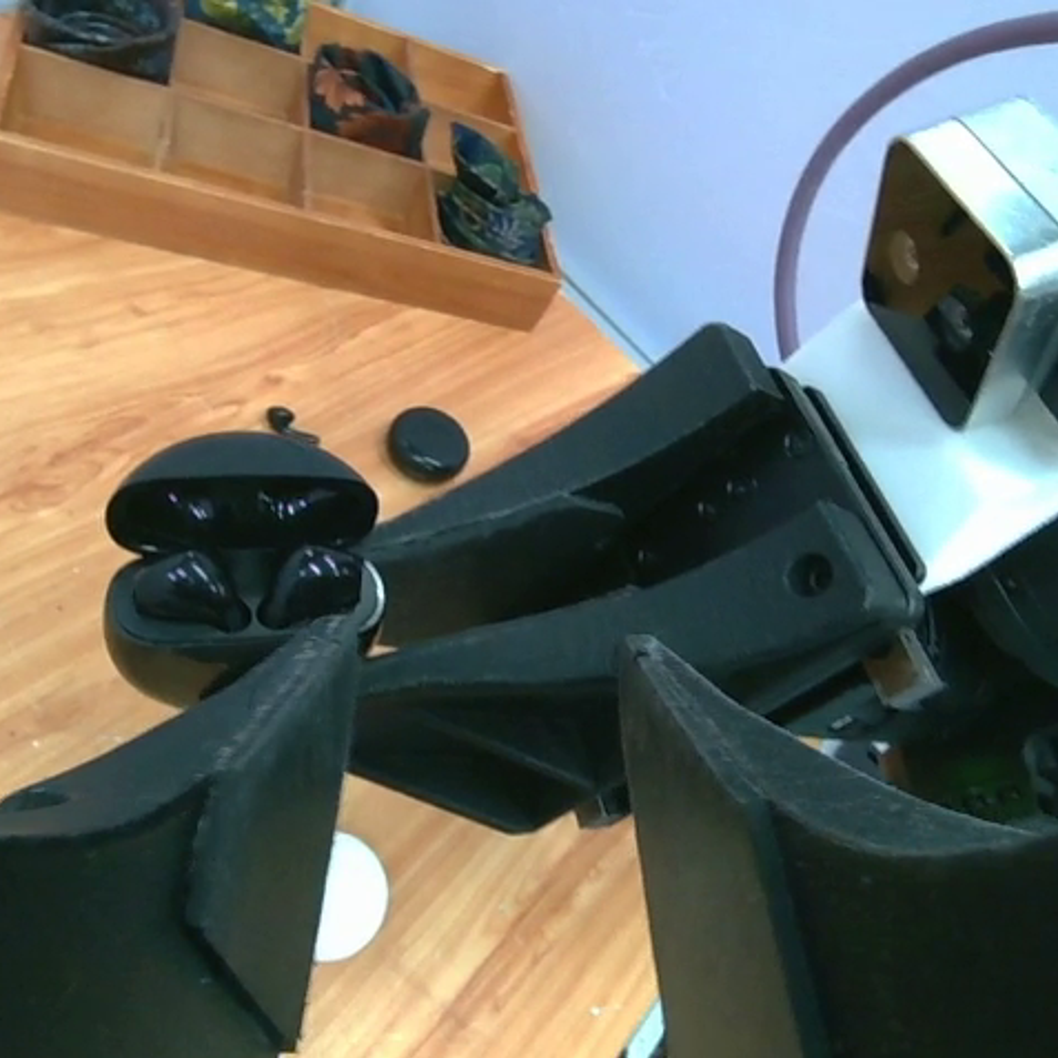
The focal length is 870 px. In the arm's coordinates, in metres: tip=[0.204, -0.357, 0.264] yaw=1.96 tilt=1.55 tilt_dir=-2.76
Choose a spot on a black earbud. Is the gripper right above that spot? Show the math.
Black earbud: at (185, 586)
Going straight down, the gripper lands at: (457, 677)
Offset right in the picture ~ -0.050 m
Offset up in the picture ~ 0.003 m
Picture right, in the arm's axes = (cos(yaw), sin(yaw)) = (cos(1.96), sin(1.96)) = (-0.379, 0.925)
Picture up, in the arm's axes = (-sin(yaw), cos(yaw)) = (-0.925, -0.379)
Move = offset right * picture right + offset up * picture up = -0.050 * (-0.379, 0.925) + 0.003 * (-0.925, -0.379) = (0.016, -0.047) m
Goal = tip + move = (0.204, -0.357) + (0.016, -0.047) = (0.220, -0.404) m
Length of the move = sqrt(0.016**2 + (-0.047)**2) = 0.050 m
Lined up (within 0.02 m)? 0.050 >= 0.02, so no
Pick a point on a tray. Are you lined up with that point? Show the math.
Tray: at (60, 156)
Going straight down, the gripper lands at: (457, 677)
Offset right in the picture ~ -0.176 m
Offset up in the picture ~ 0.364 m
Picture right, in the arm's axes = (cos(yaw), sin(yaw)) = (cos(1.96), sin(1.96)) = (-0.379, 0.925)
Picture up, in the arm's axes = (-sin(yaw), cos(yaw)) = (-0.925, -0.379)
Move = offset right * picture right + offset up * picture up = -0.176 * (-0.379, 0.925) + 0.364 * (-0.925, -0.379) = (-0.270, -0.301) m
Goal = tip + move = (0.204, -0.357) + (-0.270, -0.301) = (-0.066, -0.658) m
Length of the move = sqrt((-0.270)**2 + (-0.301)**2) = 0.404 m
Lined up (within 0.02 m)? 0.404 >= 0.02, so no
